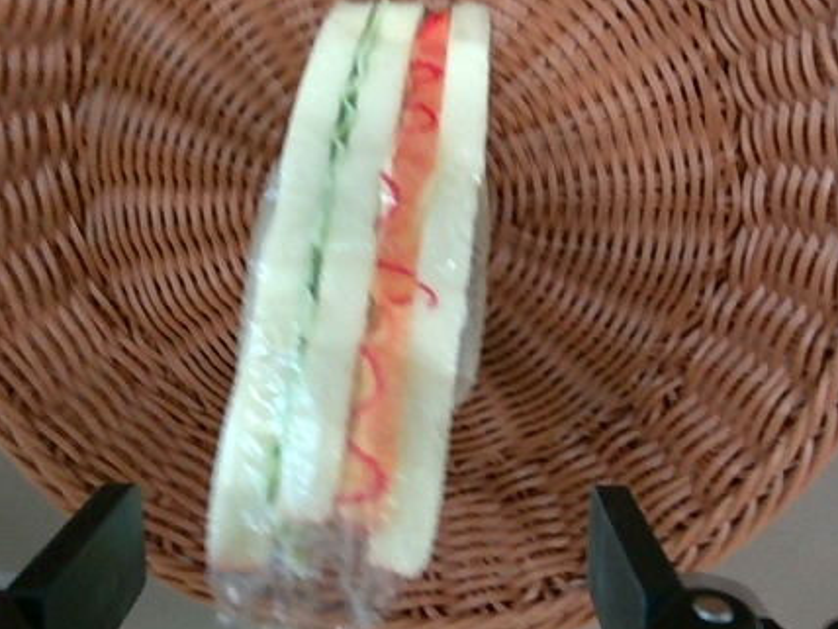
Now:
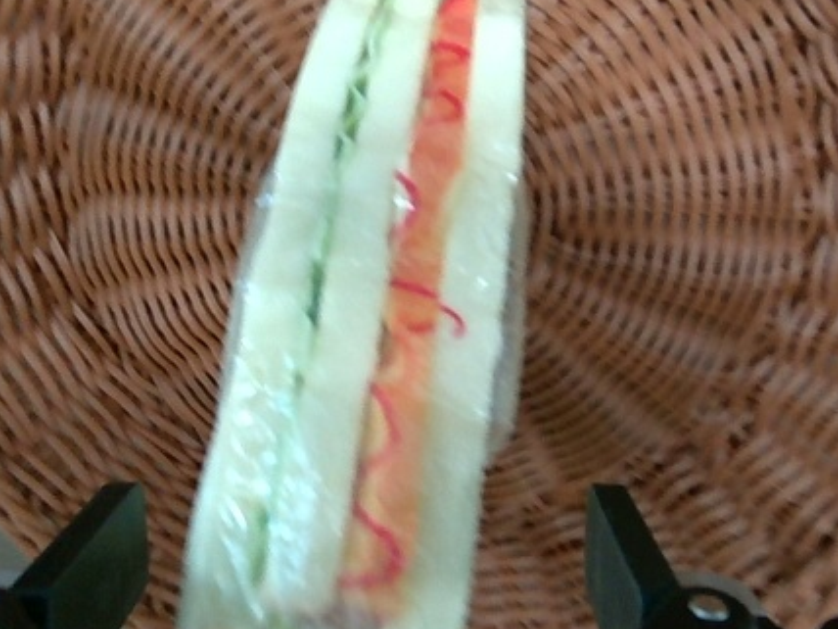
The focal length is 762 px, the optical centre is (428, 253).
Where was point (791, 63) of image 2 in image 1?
[716, 80]
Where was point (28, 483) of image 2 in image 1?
[53, 438]
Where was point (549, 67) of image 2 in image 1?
[510, 81]
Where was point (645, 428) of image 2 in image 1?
[591, 391]
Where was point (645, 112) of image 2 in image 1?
[591, 121]
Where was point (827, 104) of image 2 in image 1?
[744, 116]
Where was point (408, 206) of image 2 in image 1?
[391, 201]
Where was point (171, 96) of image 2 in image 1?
[181, 100]
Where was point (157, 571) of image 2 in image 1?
[167, 517]
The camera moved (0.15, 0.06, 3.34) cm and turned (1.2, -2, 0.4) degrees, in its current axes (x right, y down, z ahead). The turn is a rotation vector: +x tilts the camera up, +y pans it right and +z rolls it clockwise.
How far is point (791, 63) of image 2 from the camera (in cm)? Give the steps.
Match in image 1: (716, 80)
Lens distortion: small
Corrected for the turn = (716, 80) rotated by (-1.2, 2, -0.4) degrees = (744, 92)
Disparity in x = 744 − 791 = -47 px
Pixels from centre = 744 − 428 = 316 px
Depth = (focal length × move right − pixels from centre × move ahead) ÷ disparity = (762 × 0.15 − 316 × 3.34) ÷ (-47) = (114.3 − 1055.44) ÷ (-47) = -941.14 ÷ (-47) = 20.0 cm
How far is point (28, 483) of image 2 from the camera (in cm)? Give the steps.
Match in image 1: (53, 438)
Lens distortion: small
Corrected for the turn = (53, 438) rotated by (-1.2, 2, -0.4) degrees = (85, 454)
Disparity in x = 85 − 28 = 57 px
Pixels from centre = 85 − 428 = -343 px
Depth = (focal length × move right − pixels from centre × move ahead) ÷ disparity = (762 × 0.15 − (-343) × 3.34) ÷ 57 = (114.3 − (-1145.62)) ÷ 57 = 1259.92 ÷ 57 = 22.1 cm
